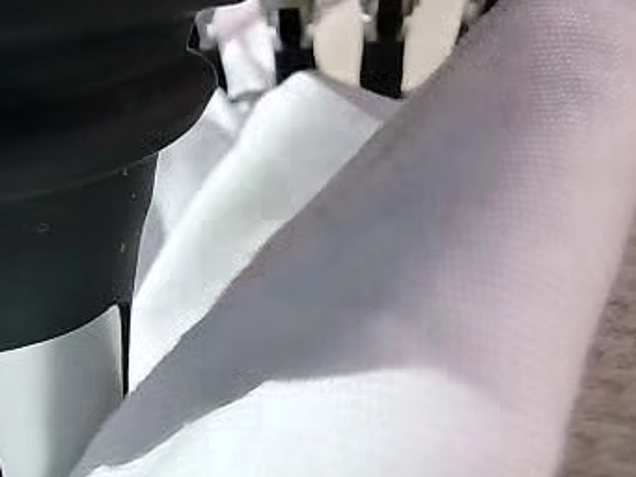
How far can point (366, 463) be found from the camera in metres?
0.067

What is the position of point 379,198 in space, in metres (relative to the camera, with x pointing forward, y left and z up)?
(0.079, -0.008, 0.005)

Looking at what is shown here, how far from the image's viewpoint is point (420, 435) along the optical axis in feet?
0.227

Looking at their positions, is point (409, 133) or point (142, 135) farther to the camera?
point (409, 133)

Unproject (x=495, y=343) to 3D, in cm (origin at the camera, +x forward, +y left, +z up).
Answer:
(7.6, -2.2, -1.3)

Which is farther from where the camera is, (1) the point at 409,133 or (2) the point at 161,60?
(1) the point at 409,133

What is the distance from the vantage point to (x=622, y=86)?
0.081m

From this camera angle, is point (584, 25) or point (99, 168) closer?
point (99, 168)

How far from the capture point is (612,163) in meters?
0.080

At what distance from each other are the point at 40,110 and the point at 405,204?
4.5 centimetres

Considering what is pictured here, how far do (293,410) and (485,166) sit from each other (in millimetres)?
39

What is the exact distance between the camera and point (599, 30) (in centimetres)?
8.3

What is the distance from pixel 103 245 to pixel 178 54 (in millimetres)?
23

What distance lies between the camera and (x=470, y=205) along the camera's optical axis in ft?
0.253

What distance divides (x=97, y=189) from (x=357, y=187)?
0.035 m

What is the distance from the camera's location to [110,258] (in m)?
0.067

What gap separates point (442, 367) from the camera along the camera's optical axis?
0.239ft

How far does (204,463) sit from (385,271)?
0.105 feet

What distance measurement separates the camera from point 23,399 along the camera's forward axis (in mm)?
69

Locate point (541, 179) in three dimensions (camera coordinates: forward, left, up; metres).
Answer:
(0.078, -0.029, 0.008)
